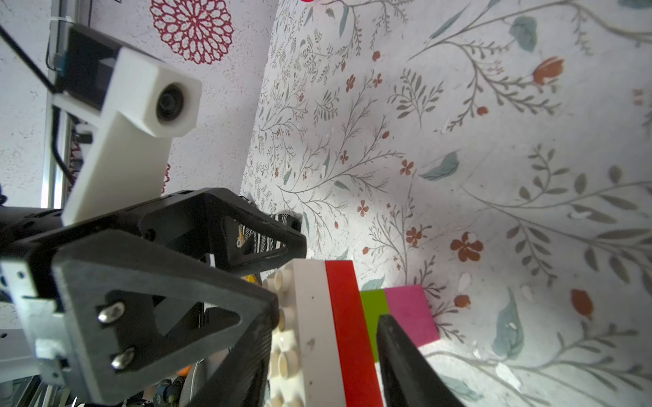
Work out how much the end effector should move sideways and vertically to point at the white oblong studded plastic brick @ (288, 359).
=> 1.5 cm to the left, 0.9 cm down.
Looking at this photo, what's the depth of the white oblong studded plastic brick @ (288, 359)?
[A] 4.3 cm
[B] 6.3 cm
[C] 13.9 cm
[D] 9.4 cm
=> [D] 9.4 cm
